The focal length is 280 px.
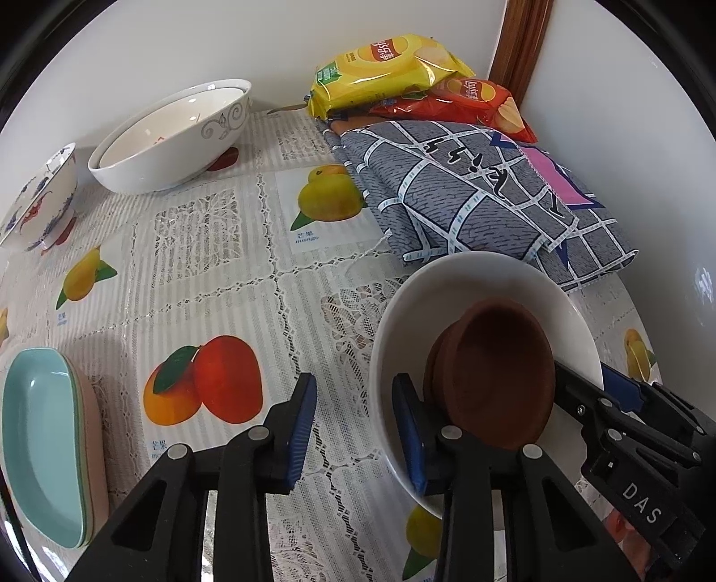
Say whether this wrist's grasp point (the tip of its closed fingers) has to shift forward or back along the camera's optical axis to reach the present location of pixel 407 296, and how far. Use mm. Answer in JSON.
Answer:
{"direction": "back", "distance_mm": 23}

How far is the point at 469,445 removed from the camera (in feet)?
0.23

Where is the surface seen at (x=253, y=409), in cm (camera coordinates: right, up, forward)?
(-5.5, -5.4, 13.7)

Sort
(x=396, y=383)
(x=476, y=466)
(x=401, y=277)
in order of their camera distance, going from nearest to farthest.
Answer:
(x=476, y=466), (x=396, y=383), (x=401, y=277)

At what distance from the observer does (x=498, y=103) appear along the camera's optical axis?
22.1cm

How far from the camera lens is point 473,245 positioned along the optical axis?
13.2cm

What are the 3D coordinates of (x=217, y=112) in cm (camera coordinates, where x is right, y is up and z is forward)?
(-11.3, 16.4, 16.2)

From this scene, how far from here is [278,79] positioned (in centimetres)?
27.7

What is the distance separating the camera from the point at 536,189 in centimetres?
19.6

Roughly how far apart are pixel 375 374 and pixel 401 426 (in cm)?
2.2

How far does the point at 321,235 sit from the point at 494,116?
25.3 centimetres

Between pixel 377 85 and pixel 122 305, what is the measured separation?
1.034 feet

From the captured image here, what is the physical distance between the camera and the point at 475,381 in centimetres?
11.9

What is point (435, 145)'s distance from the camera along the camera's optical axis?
19.3 cm

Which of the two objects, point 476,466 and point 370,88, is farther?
point 370,88

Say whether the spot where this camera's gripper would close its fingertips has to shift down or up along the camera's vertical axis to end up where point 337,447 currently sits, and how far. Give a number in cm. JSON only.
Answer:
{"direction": "down", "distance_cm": 3.6}

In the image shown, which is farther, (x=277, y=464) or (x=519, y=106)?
(x=519, y=106)

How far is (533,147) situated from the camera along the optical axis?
0.762 feet

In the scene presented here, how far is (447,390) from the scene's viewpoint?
0.09 m

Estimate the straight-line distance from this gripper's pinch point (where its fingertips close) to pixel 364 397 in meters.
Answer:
0.02

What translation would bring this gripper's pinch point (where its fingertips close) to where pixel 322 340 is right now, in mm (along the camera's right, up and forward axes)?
(-18, 18, 27)

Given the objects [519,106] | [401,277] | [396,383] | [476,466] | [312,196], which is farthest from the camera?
[519,106]

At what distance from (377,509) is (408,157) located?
20.8 cm

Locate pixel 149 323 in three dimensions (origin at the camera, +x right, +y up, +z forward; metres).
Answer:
(-0.142, -0.008, 0.153)

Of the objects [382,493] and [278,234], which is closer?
[382,493]

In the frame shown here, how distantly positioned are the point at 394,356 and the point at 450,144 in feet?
0.63

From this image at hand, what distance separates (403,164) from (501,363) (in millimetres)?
131
